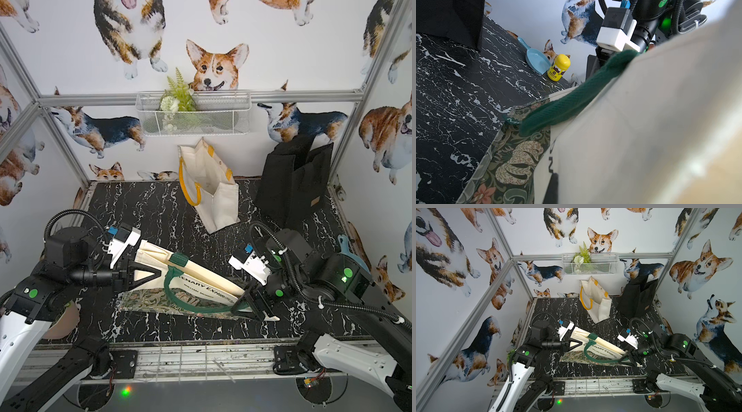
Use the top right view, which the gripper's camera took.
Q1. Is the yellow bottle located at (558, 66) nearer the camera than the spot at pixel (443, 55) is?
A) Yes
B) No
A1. B)

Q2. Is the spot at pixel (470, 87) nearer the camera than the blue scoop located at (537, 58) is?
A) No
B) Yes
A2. B)

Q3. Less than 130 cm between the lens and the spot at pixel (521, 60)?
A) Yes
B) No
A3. A)

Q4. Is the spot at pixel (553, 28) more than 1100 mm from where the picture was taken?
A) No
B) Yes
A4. A)

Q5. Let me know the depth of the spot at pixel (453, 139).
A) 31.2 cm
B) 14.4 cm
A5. A)

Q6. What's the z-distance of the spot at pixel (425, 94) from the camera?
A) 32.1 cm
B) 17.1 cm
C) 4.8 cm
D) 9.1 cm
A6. A)

